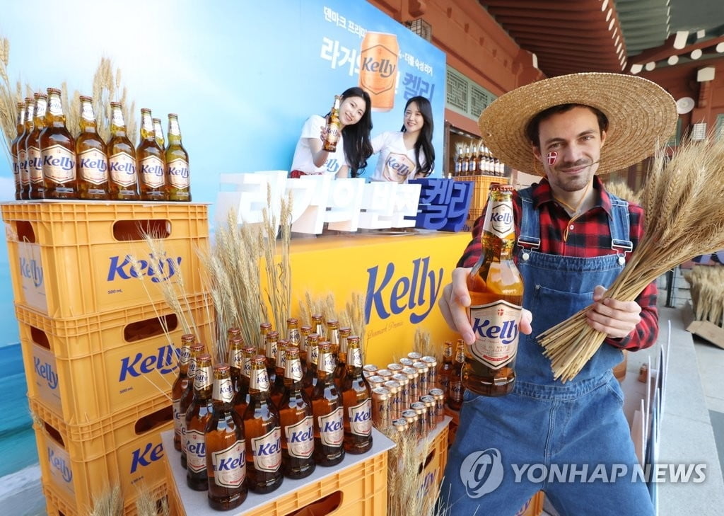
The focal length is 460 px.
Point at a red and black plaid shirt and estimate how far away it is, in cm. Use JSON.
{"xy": [580, 245], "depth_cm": 102.4}
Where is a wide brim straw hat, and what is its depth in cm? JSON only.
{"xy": [598, 91], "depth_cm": 101.3}
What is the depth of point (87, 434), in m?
0.97
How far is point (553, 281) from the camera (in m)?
1.03
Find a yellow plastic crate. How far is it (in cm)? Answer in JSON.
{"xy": [104, 359], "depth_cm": 100.5}
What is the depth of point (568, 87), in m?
1.00
